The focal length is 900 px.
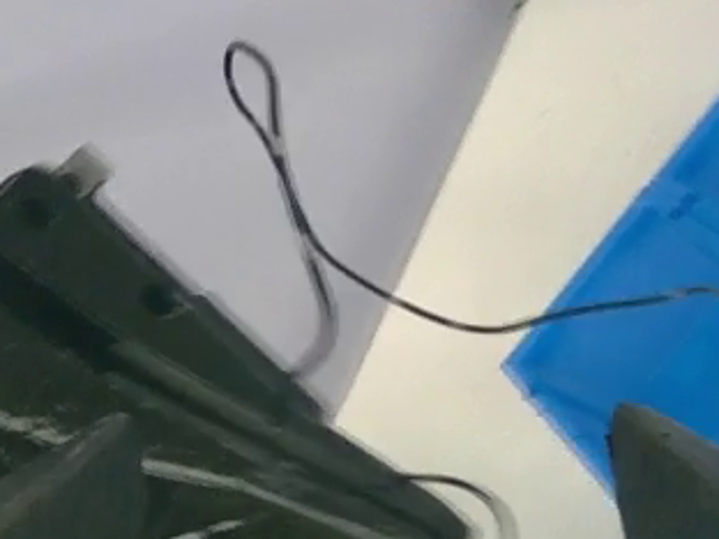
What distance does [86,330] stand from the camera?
191 millimetres

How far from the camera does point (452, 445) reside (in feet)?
2.506

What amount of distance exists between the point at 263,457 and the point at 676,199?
1.408 feet

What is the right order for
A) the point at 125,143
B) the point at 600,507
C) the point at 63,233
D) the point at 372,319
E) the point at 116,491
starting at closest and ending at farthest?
the point at 116,491 < the point at 63,233 < the point at 600,507 < the point at 125,143 < the point at 372,319

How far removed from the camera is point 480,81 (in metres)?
1.036

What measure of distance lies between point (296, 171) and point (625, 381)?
0.437 meters

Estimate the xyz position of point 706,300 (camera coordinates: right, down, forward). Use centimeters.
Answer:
(23.9, 2.2, 61.1)

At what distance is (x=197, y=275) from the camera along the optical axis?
0.887m

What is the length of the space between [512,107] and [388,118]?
0.143m

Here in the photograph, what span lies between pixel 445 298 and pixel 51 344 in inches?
27.14

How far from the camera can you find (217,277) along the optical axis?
35.39 inches

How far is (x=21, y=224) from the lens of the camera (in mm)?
196

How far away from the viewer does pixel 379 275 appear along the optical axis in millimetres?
994

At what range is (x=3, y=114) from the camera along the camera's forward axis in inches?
30.66

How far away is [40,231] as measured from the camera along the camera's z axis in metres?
0.197

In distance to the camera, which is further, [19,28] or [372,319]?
[372,319]

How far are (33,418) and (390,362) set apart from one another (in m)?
0.714

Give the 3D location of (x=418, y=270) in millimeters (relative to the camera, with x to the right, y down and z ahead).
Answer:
(60, 2, 915)

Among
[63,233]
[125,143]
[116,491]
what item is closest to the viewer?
[116,491]

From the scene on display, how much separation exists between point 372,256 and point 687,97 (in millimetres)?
386

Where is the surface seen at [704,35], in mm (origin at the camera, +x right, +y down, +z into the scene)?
(286, -193, 745)

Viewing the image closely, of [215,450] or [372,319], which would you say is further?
[372,319]

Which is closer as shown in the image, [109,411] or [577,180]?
[109,411]
